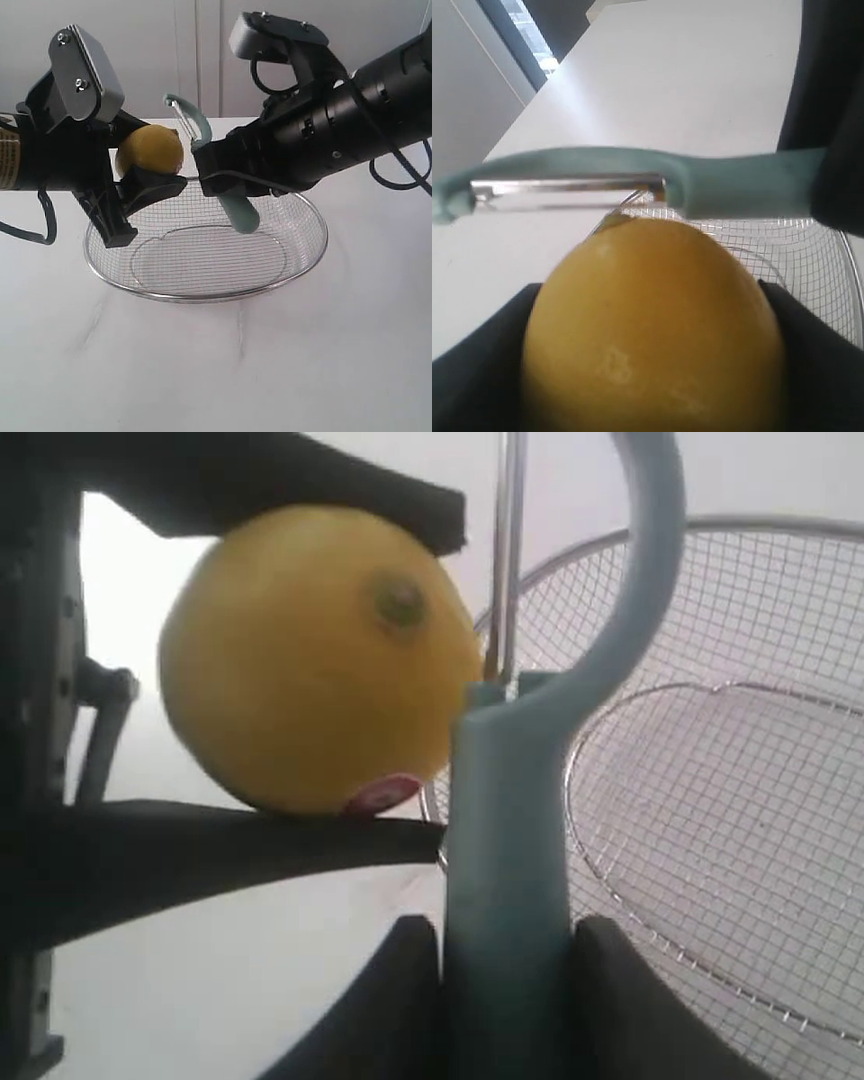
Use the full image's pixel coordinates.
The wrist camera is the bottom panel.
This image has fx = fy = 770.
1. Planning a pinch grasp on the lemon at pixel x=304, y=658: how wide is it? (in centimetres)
5.6
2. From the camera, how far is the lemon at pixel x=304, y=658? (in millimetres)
122
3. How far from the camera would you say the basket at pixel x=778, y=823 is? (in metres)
0.330
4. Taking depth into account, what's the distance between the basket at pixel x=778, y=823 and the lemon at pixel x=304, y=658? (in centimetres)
26.0
